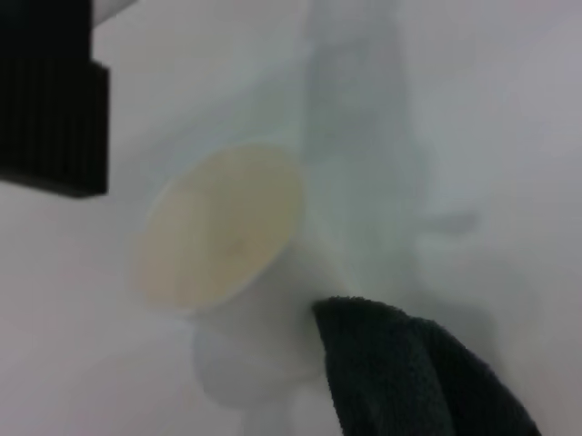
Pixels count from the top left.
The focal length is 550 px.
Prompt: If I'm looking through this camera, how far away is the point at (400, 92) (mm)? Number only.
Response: 315

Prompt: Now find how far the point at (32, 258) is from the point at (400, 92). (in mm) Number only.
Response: 266

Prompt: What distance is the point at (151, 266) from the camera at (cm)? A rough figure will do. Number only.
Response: 20

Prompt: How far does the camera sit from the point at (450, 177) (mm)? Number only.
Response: 263

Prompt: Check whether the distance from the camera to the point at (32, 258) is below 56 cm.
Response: Yes

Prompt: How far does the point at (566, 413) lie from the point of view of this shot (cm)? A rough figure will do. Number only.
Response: 18

